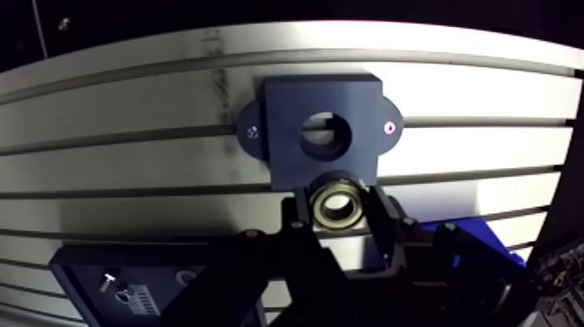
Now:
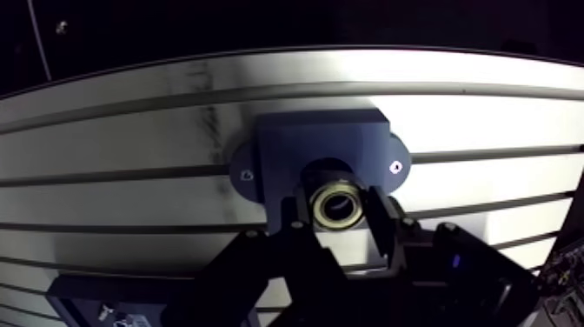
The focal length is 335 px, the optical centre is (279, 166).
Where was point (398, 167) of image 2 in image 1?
[391, 128]
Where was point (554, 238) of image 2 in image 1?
[544, 213]
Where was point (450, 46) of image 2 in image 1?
[438, 20]
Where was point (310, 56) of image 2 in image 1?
[313, 25]
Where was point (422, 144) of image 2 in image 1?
[414, 109]
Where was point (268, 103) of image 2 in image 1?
[274, 66]
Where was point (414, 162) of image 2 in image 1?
[407, 126]
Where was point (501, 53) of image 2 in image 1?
[486, 28]
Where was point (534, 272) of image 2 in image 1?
[527, 251]
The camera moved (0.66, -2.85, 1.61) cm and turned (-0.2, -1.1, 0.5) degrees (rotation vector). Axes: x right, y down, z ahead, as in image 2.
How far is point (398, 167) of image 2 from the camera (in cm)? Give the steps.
Same point in image 1: (391, 128)
Lens distortion: too large to triangulate
Estimated depth ≈ 20.9 cm
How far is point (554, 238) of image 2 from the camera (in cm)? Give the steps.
Same point in image 1: (544, 213)
Lens distortion: too large to triangulate
Estimated depth ≈ 26.1 cm
